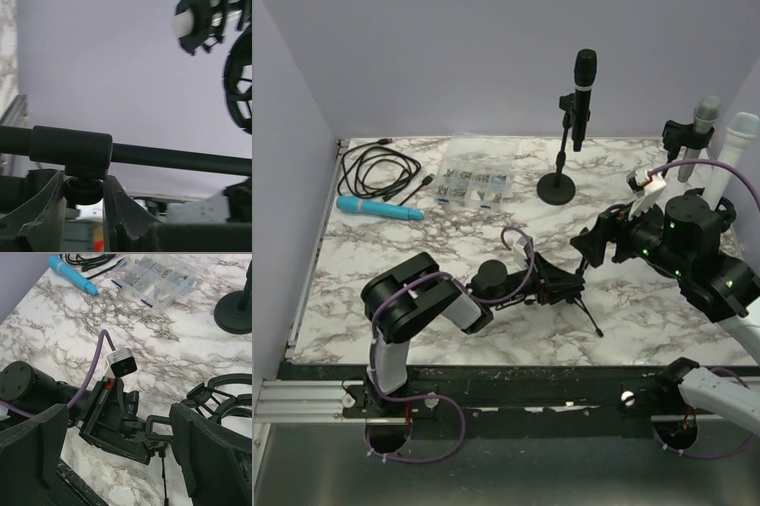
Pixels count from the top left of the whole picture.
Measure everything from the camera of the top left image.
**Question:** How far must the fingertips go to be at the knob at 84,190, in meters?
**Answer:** 0.019 m

